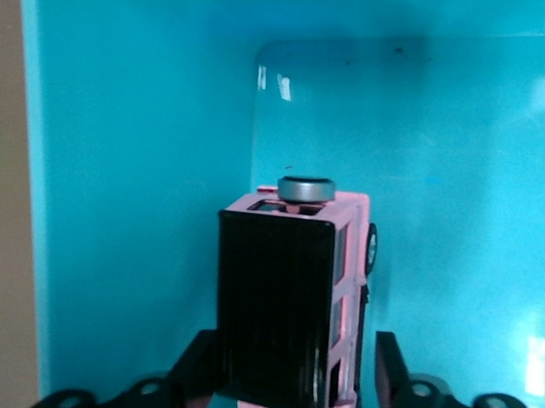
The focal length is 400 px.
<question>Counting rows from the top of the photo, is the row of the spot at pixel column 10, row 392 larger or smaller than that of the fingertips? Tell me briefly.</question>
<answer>The row number is larger for the spot at pixel column 10, row 392.</answer>
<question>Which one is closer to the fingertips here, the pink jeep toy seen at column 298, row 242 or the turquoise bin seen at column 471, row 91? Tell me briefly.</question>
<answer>It's the pink jeep toy that's closer.</answer>
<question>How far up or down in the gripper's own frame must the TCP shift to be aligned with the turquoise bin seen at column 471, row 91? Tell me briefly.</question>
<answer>Move 107 mm up.</answer>
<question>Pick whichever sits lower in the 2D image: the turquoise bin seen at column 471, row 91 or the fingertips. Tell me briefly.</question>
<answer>The fingertips are lower in the 2D image.</answer>
